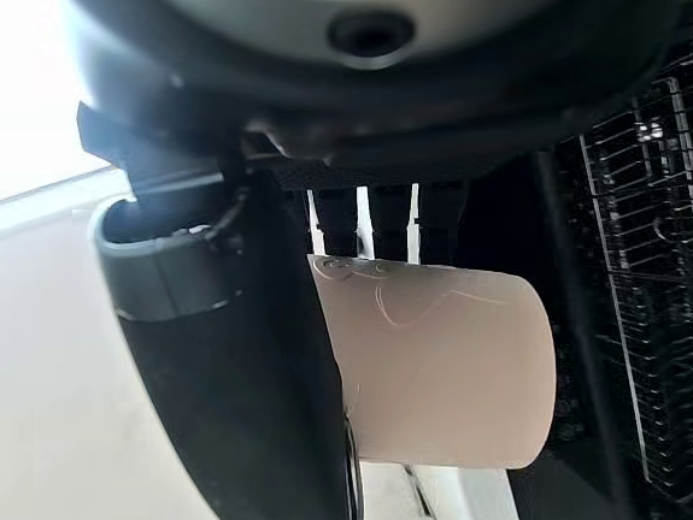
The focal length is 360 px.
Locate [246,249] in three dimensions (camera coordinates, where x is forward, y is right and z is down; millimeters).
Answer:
(61, -17, -2)

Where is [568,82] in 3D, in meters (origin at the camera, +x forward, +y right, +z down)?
(0.055, 0.032, -0.026)

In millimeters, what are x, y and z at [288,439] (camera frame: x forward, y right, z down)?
(74, -12, 38)

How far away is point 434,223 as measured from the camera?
15.7cm

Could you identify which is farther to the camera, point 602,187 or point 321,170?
point 602,187

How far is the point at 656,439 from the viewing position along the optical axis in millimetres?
387

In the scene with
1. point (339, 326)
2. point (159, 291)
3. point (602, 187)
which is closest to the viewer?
point (159, 291)

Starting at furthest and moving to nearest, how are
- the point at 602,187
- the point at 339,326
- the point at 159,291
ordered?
the point at 602,187
the point at 339,326
the point at 159,291

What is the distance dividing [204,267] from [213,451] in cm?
4.3

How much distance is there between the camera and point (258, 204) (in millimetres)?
61

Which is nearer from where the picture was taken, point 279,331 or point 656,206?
point 279,331

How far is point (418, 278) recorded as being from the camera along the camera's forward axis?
0.108 metres

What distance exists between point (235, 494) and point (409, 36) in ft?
0.303

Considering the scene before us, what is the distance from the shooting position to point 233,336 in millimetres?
65

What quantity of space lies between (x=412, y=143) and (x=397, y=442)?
0.265 feet

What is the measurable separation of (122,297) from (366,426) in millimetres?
69

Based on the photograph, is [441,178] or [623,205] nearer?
[441,178]

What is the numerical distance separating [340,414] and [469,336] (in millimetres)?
47

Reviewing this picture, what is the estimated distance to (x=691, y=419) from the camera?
15.74 inches

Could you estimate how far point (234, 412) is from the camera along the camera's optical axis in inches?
2.81

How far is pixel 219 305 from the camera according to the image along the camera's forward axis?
0.205 feet

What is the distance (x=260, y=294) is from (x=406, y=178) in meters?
0.039

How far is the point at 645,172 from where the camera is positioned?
0.380 m
